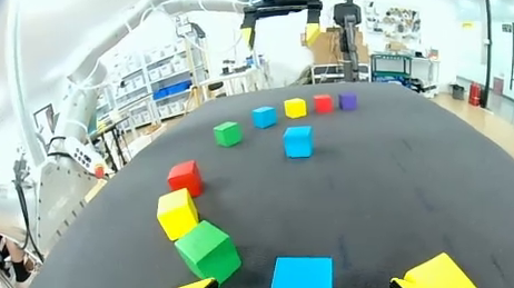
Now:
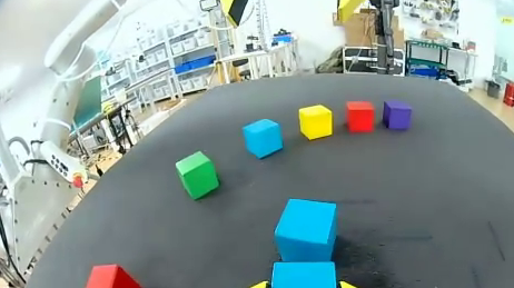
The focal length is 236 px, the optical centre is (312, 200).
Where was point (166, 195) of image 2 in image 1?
[204, 149]
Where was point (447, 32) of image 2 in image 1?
[410, 43]
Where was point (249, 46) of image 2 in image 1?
[225, 69]
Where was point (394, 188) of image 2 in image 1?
[344, 131]
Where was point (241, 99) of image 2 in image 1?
[238, 105]
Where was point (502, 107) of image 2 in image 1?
[468, 108]
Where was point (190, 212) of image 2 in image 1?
[227, 152]
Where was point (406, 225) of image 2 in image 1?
[350, 142]
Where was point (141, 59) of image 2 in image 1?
[122, 85]
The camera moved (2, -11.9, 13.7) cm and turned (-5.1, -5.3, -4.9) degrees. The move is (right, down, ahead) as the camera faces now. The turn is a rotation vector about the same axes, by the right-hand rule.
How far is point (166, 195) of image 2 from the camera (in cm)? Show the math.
Match in image 1: (204, 149)
Lens distortion: too large to triangulate
Estimated depth ≈ 21.0 cm
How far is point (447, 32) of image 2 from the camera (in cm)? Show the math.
Match in image 1: (410, 43)
Lens distortion: too large to triangulate
Estimated depth ≈ 296.7 cm
